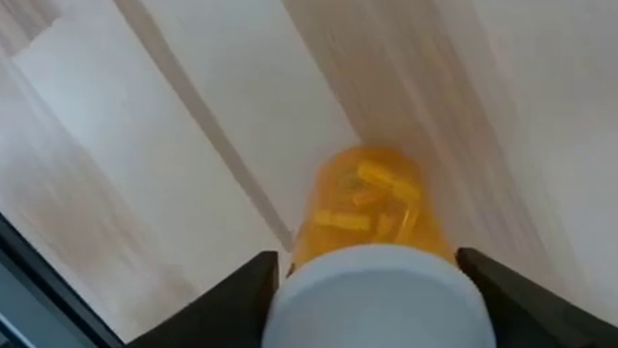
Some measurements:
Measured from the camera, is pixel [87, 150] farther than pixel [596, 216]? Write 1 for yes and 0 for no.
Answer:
1
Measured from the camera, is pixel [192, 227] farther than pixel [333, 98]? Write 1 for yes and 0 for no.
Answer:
1
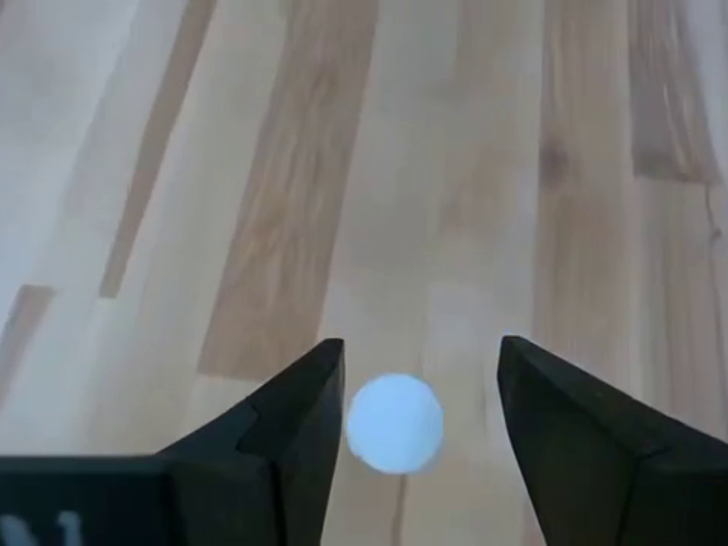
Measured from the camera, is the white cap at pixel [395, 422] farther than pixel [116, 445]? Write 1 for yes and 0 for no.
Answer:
0
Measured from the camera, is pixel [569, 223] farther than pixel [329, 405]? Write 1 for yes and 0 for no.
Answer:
1
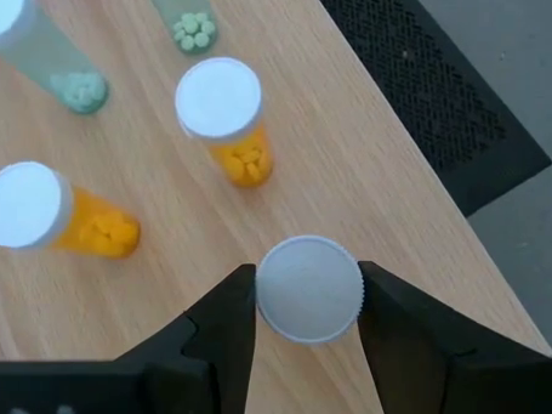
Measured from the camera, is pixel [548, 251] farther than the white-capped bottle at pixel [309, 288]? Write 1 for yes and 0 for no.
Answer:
1
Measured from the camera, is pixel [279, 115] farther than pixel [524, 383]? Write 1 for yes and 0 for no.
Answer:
1
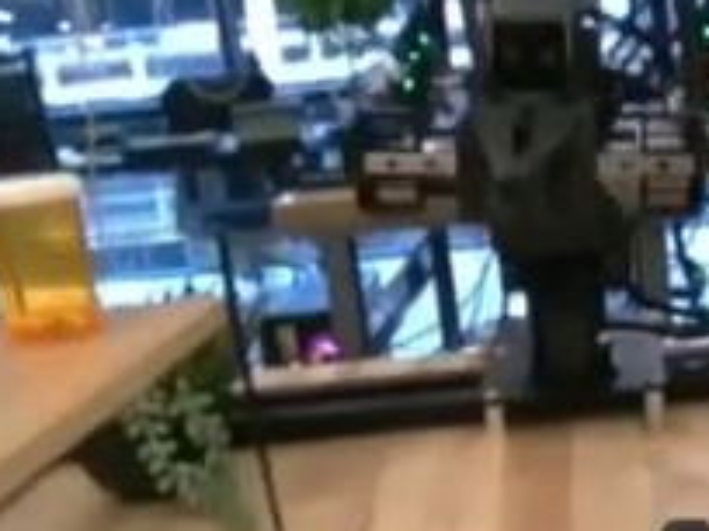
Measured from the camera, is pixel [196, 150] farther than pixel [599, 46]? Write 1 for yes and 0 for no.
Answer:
1
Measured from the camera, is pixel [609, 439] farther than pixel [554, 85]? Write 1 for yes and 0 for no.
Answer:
1
